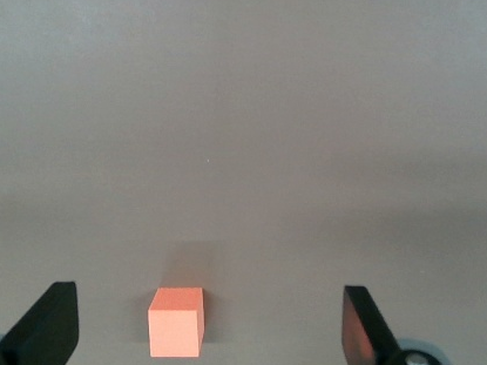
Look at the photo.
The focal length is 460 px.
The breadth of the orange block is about 2.6 inches.
